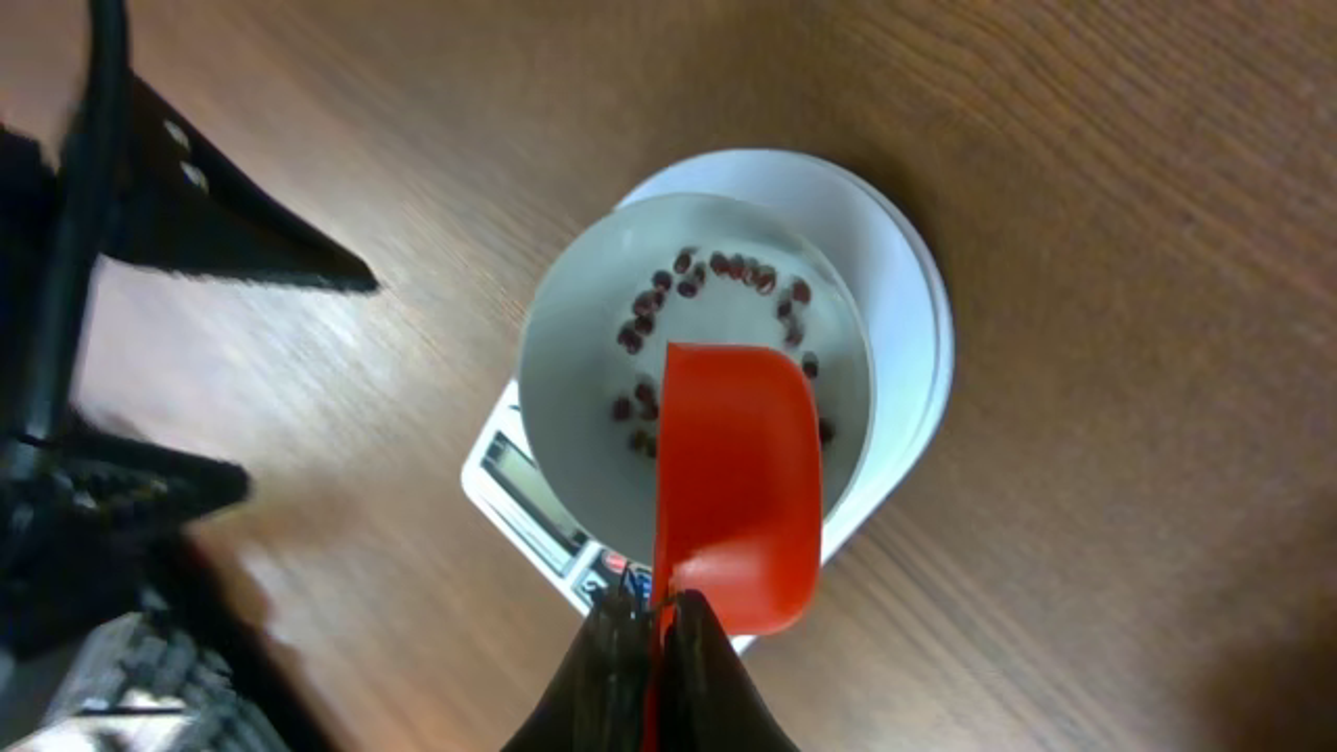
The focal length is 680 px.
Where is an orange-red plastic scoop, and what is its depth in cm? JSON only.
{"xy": [740, 450], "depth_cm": 11.5}
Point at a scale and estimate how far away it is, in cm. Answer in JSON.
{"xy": [832, 207], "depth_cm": 23.4}
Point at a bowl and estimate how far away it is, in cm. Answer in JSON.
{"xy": [581, 372], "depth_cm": 25.8}
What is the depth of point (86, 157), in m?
0.144
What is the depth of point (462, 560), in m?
0.364
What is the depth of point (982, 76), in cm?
24.6
